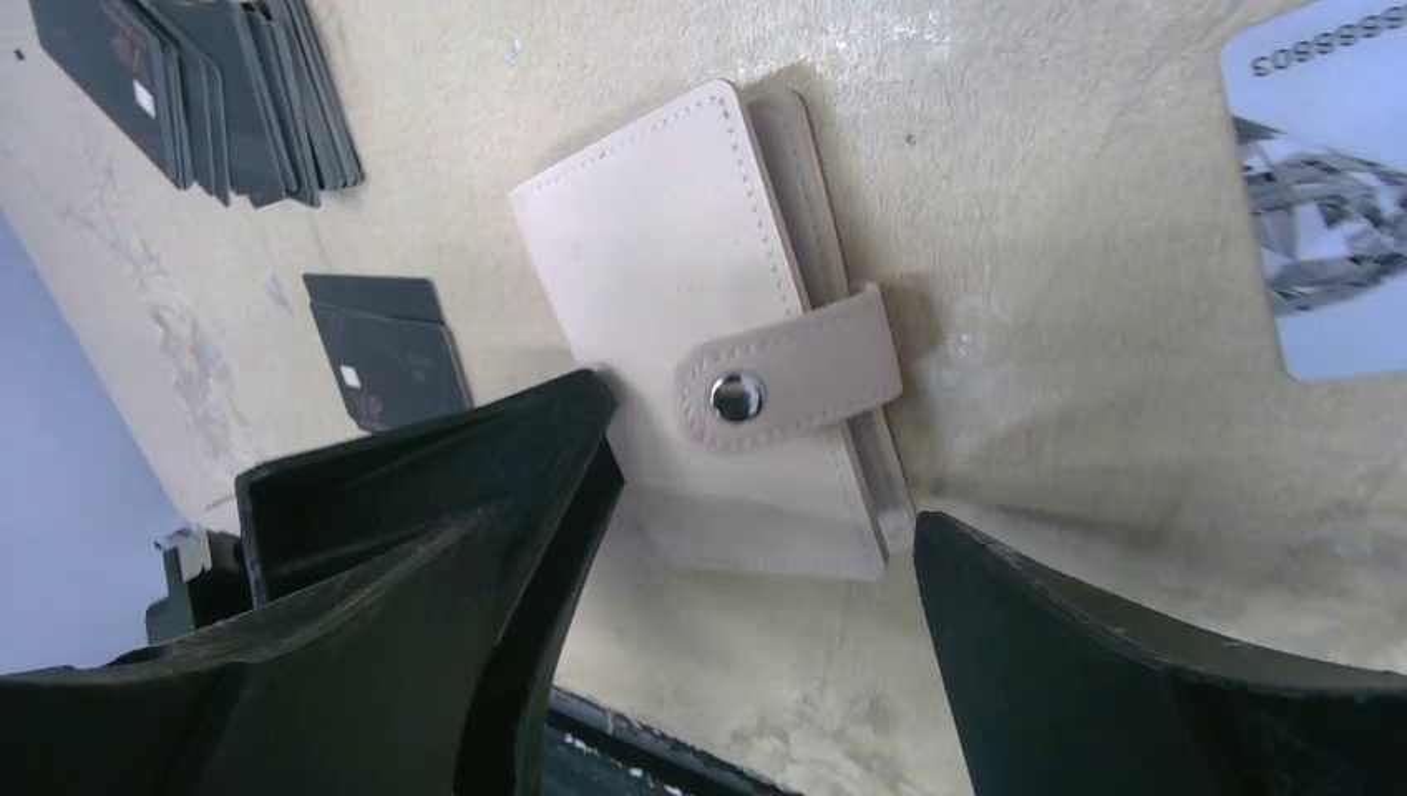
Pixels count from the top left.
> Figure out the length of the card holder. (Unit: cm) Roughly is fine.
10 cm
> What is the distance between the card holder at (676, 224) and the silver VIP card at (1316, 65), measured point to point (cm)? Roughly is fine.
10 cm
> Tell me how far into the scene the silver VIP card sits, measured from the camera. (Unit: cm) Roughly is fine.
10 cm
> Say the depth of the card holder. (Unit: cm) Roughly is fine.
15 cm
